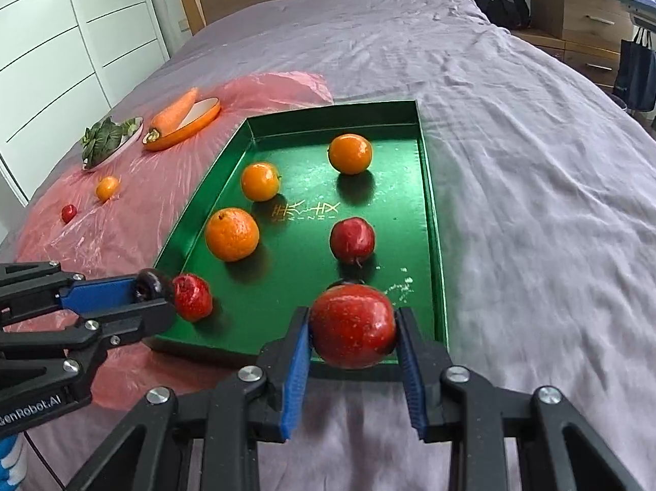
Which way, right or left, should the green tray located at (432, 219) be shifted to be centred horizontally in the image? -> Left.
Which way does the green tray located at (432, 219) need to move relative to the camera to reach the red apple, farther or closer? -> Closer.
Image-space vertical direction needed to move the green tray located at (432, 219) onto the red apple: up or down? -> Down.
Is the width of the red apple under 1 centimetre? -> No.
